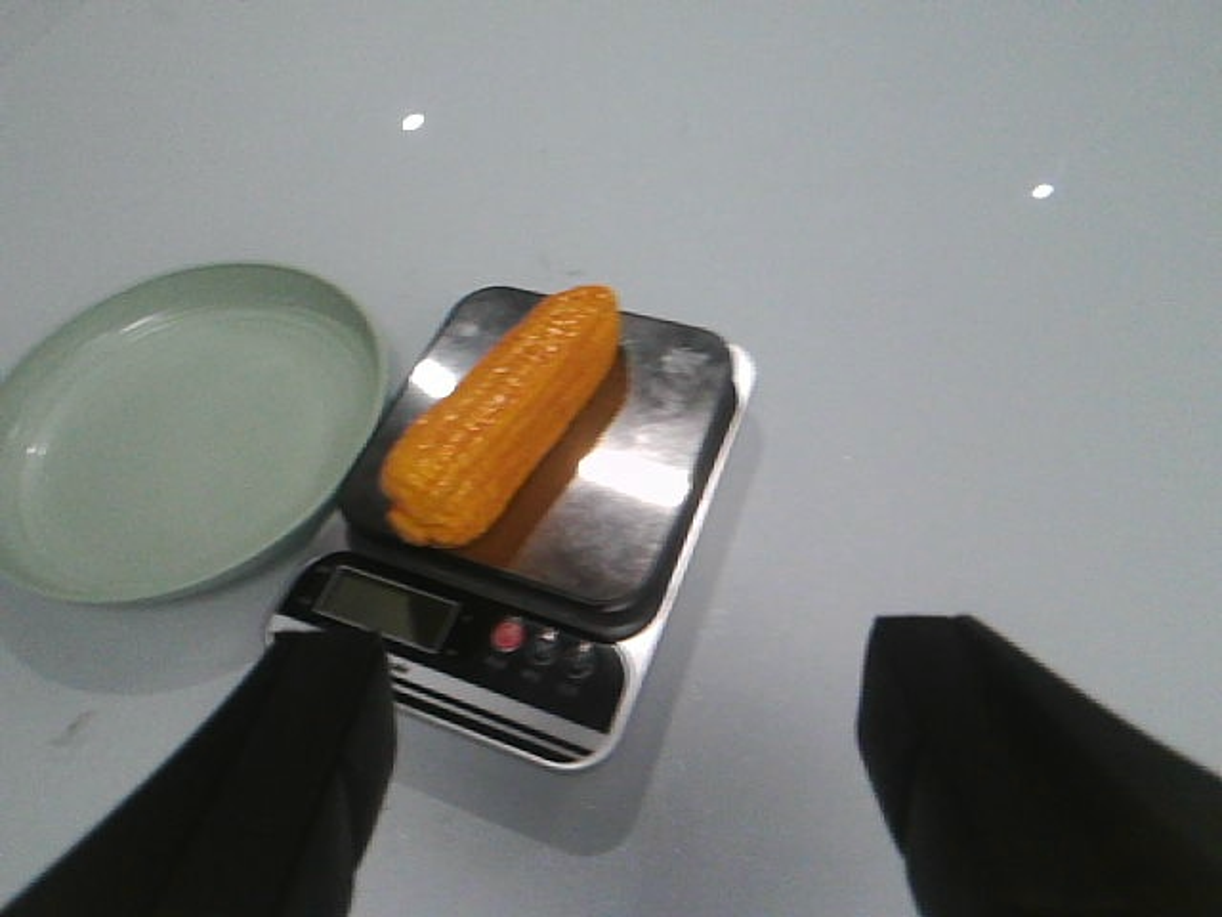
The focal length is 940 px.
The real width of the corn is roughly 1.7 inches.
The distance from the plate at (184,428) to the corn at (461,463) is 7.4 inches.
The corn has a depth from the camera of 13.1 inches.
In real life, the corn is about 5.0 inches long.
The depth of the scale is 13.7 inches.
